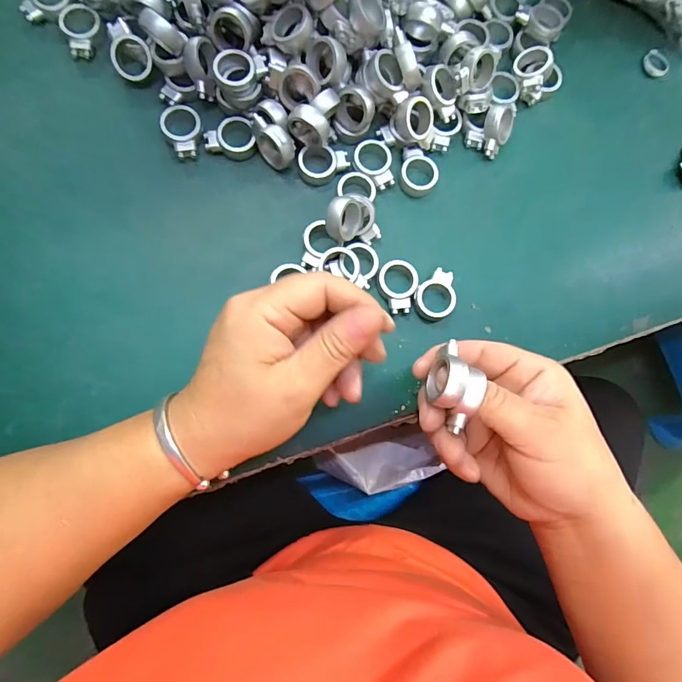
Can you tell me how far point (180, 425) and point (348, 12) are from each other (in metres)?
0.26

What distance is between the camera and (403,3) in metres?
0.27

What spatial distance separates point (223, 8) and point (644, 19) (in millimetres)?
327

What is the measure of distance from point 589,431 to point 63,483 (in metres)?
0.25

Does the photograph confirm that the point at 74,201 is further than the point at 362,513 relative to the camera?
No

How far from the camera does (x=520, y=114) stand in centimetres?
30.7

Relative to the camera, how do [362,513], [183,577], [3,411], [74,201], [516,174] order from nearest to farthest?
[3,411]
[74,201]
[516,174]
[183,577]
[362,513]

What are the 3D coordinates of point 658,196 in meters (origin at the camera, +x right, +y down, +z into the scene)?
(0.236, -0.107, 0.310)

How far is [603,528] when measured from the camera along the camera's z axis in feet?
0.68

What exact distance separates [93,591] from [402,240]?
1.200ft

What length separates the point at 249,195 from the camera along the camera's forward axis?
27.9cm

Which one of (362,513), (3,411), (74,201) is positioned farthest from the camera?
(362,513)

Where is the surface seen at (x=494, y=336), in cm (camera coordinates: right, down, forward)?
(10.3, -0.3, 28.0)

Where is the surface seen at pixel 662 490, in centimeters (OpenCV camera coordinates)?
(80.5, 37.5, 104.5)

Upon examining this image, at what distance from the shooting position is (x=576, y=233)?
0.30 m

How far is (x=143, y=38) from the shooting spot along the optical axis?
0.27 meters

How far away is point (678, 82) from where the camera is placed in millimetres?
327

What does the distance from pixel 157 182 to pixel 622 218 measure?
0.33m

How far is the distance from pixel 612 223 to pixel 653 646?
0.26 metres

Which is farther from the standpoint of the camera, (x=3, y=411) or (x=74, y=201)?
(x=74, y=201)

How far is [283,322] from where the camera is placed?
187 mm

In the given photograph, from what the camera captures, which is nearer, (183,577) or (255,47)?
(255,47)

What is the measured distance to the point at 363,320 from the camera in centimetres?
19.0
